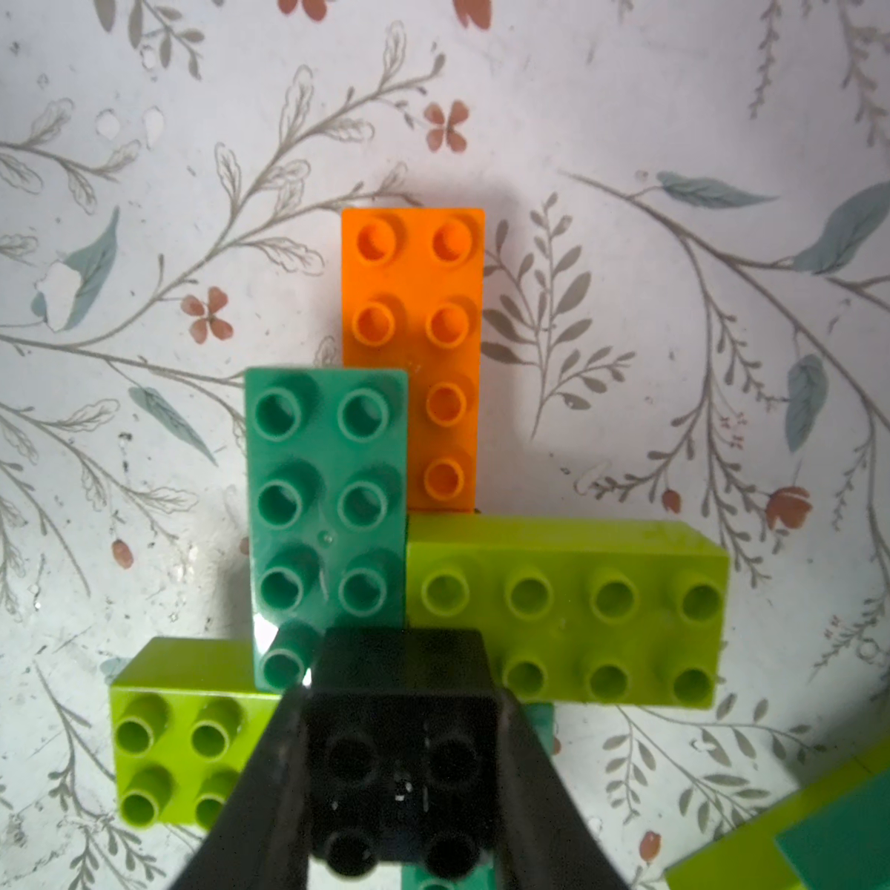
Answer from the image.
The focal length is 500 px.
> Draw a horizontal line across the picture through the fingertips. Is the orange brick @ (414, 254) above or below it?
Above
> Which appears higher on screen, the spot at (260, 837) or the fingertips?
The fingertips
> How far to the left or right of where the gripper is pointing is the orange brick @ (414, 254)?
Right 2 millimetres
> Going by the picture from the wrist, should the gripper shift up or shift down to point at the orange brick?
Up
